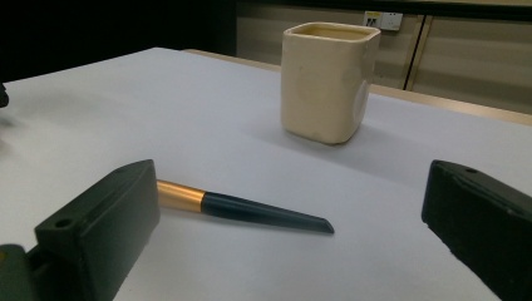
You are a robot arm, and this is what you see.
Before the grasp: does the cream square cup fit within a 20cm grip aperture?
Options: Yes | No
Answer: Yes
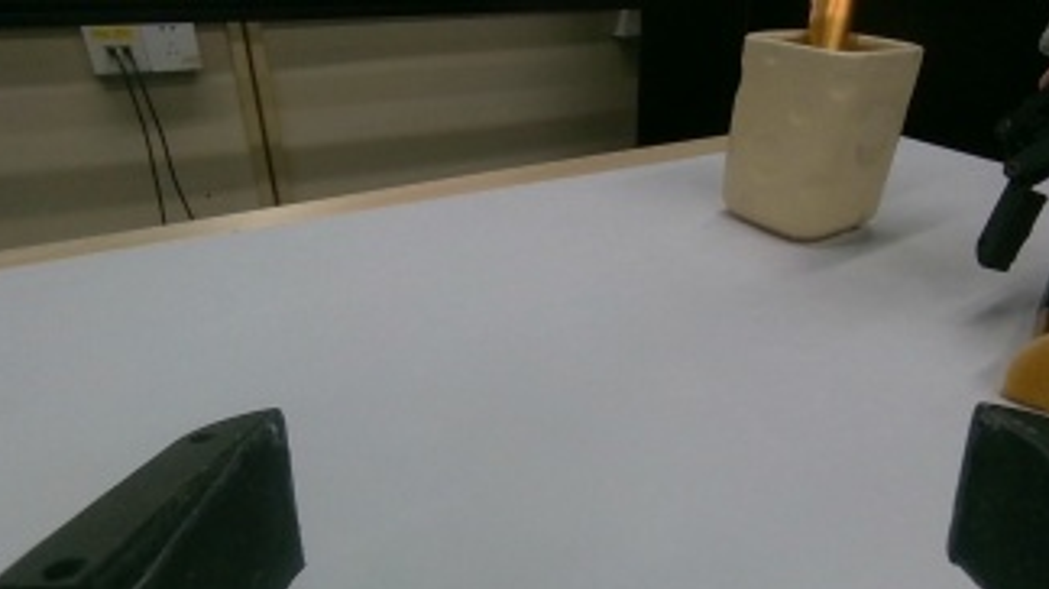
Before the grasp: does the cup fit within a 13cm grip aperture?
Options: Yes | No
Answer: Yes
